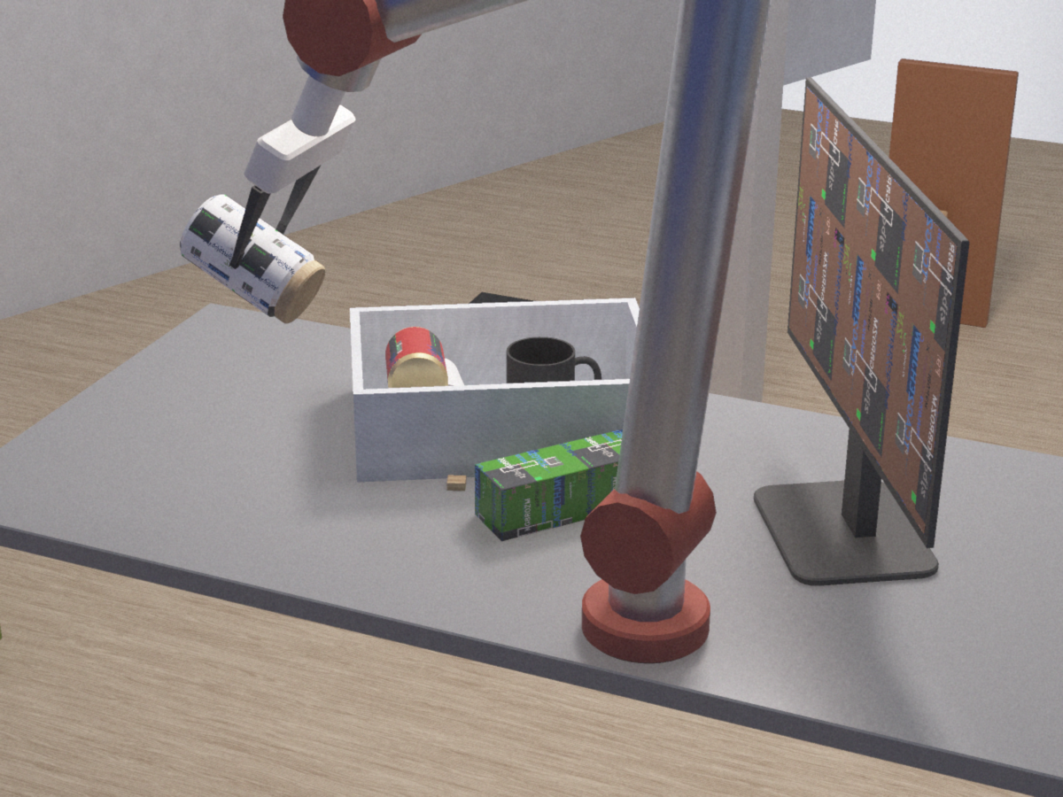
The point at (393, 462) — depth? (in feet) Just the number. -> 7.5
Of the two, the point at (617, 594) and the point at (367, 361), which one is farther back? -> point at (367, 361)
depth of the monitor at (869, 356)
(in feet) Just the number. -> 6.7
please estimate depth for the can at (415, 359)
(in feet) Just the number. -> 7.4
